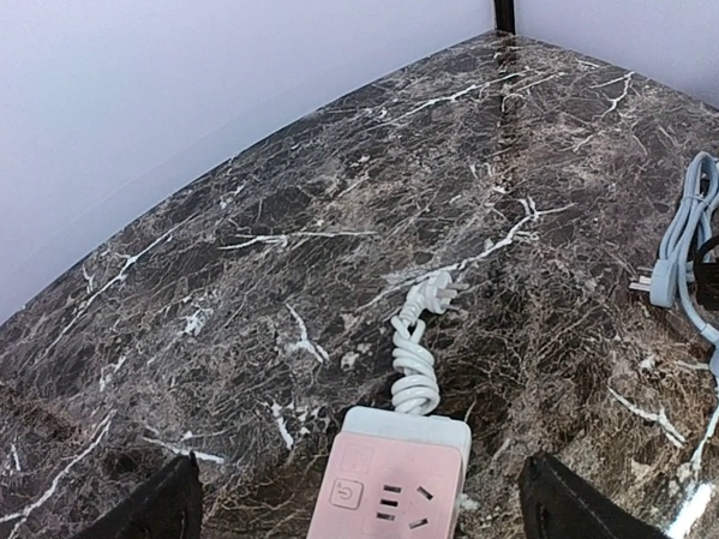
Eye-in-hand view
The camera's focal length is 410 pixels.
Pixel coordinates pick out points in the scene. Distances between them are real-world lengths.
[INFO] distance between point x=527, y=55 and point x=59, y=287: 0.80 m
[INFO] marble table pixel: x=222, y=215
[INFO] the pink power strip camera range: 0.16 m
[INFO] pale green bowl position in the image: not in the image
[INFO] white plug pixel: x=438, y=293
